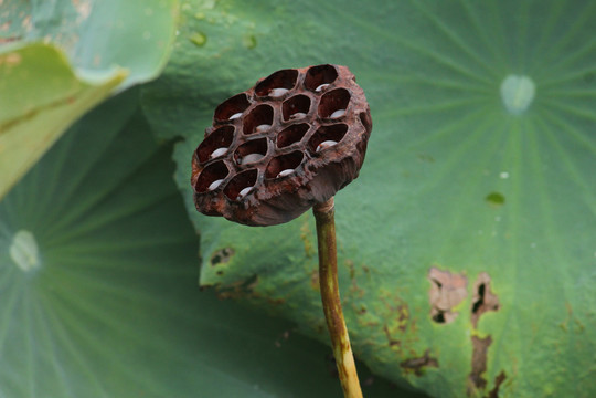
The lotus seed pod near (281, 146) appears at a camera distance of 449 mm.
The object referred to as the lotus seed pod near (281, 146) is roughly 95 mm long.
